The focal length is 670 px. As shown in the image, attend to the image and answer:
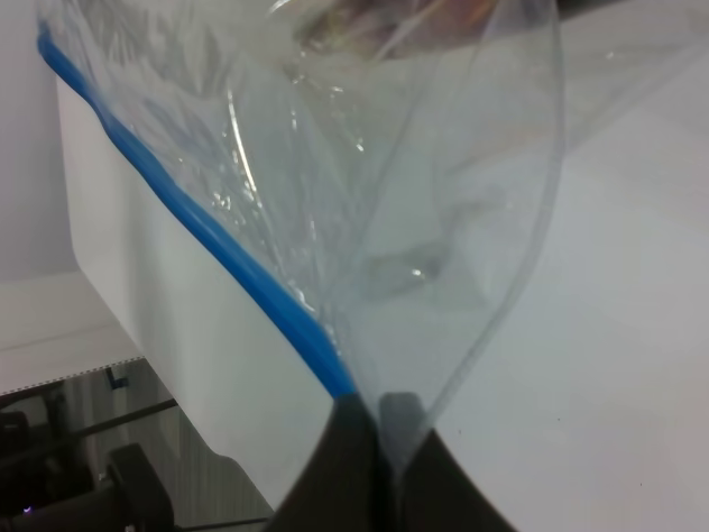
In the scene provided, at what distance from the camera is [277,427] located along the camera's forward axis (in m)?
0.423

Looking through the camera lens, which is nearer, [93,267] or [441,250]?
[441,250]

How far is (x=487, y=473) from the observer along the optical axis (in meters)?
0.274

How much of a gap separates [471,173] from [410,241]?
4.6 centimetres

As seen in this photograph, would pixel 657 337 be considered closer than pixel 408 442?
No

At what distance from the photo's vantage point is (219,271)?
1.494 ft

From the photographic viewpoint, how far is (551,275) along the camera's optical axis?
0.233m

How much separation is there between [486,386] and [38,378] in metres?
1.231

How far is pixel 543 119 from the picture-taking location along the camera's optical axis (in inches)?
9.23

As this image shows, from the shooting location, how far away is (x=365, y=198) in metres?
0.315

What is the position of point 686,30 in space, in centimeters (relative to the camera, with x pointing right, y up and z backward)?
(8.8, 6.2, -18.2)

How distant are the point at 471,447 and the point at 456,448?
0.41 inches

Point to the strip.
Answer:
(219, 249)

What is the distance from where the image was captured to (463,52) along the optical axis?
258 millimetres

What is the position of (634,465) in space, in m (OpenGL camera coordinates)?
(0.089, -0.064, -0.218)

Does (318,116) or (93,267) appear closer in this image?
(318,116)

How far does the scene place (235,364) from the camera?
460 mm

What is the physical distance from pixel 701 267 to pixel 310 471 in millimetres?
145
